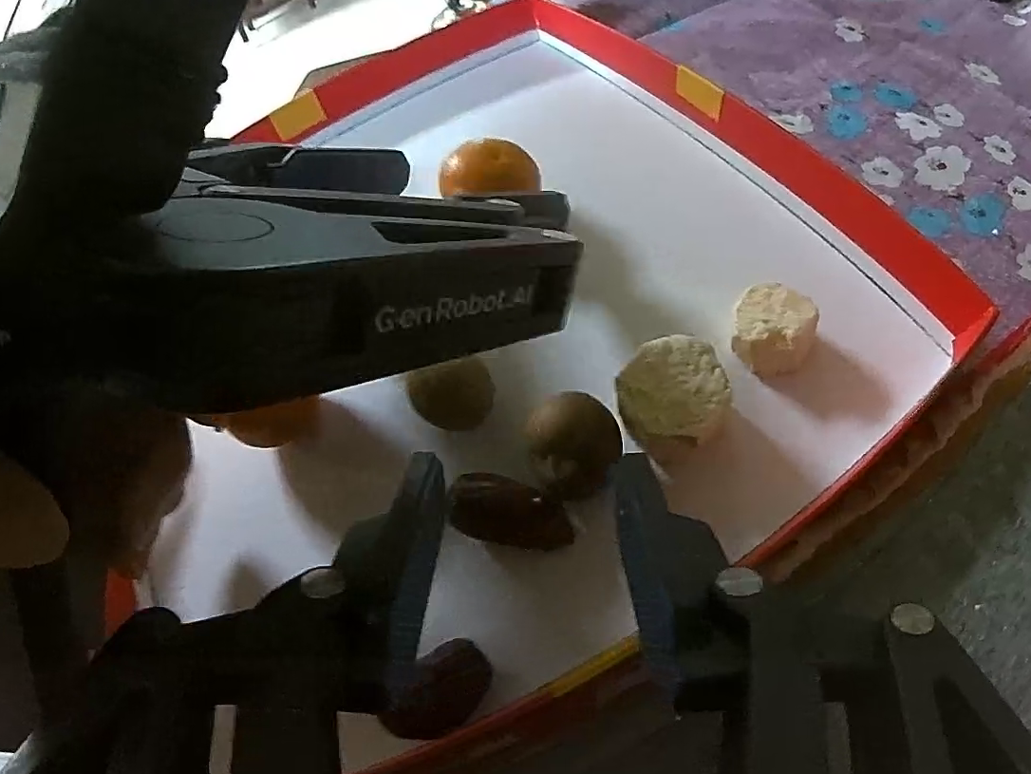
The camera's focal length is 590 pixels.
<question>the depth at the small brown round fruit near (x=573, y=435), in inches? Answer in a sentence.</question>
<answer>Measured from the camera, the small brown round fruit near (x=573, y=435) is 5 inches away.</answer>
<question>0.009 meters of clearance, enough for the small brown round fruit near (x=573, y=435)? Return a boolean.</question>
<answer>false</answer>
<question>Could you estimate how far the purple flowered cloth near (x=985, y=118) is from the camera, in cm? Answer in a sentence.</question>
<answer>In camera coordinates, the purple flowered cloth near (x=985, y=118) has a depth of 20 centimeters.</answer>
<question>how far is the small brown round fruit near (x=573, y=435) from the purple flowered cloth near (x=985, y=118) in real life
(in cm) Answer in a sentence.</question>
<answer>The Euclidean distance from the purple flowered cloth near (x=985, y=118) to the small brown round fruit near (x=573, y=435) measures 25 centimeters.</answer>
